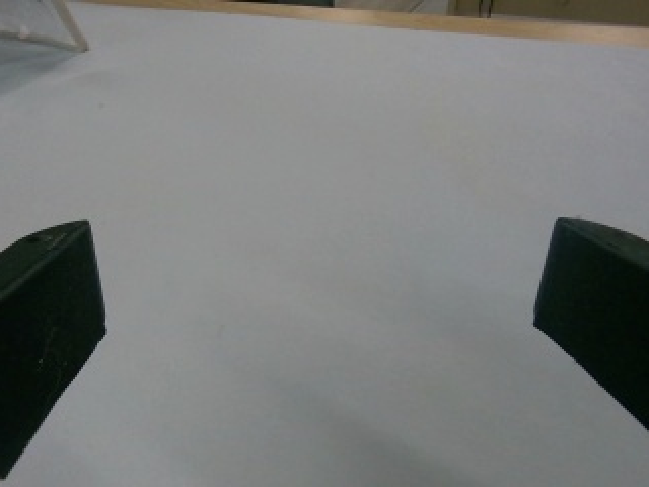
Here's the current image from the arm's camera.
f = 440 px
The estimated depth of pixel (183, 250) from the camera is 8.4 inches.
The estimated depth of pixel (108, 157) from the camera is 10.8 inches.
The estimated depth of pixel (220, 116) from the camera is 12.0 inches.
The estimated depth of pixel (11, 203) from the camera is 9.7 inches.
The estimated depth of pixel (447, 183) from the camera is 9.4 inches.
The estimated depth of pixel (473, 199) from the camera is 9.0 inches.
